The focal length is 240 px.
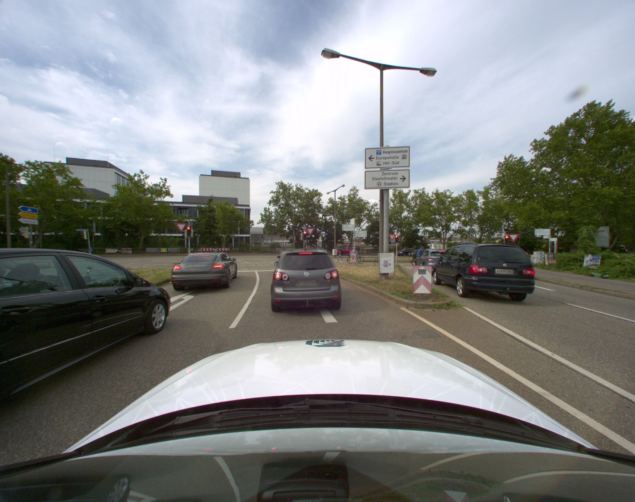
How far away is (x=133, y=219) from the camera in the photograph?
118ft

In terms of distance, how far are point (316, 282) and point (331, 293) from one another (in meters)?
0.42

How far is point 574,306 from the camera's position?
659cm

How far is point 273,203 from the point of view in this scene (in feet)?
139

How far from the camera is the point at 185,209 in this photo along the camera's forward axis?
59013 mm

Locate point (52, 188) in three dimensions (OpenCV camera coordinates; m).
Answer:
(-34.34, -7.71, 30.26)

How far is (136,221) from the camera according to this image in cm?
3660

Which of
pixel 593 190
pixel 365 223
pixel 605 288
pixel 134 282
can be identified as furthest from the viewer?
pixel 365 223

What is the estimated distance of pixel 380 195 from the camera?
11042 mm

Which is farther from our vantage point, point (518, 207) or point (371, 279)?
point (518, 207)

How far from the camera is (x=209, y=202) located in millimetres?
42655

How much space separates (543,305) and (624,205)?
156 ft

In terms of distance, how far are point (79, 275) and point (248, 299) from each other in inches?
176

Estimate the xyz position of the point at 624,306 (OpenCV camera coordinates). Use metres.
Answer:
(8.68, 1.60, 6.82)

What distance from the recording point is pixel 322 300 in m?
5.53

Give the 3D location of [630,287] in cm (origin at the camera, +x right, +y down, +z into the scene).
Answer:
(1268, 154, 976)

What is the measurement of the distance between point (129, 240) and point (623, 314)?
162ft

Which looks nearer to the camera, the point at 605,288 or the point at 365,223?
the point at 605,288

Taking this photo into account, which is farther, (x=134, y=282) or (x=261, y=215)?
(x=261, y=215)

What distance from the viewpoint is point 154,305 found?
4340 millimetres

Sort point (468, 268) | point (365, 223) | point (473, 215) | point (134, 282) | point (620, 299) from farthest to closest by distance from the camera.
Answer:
point (473, 215) > point (365, 223) > point (620, 299) > point (468, 268) > point (134, 282)

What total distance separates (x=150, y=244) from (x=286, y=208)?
943 inches

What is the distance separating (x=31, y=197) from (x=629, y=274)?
186 feet
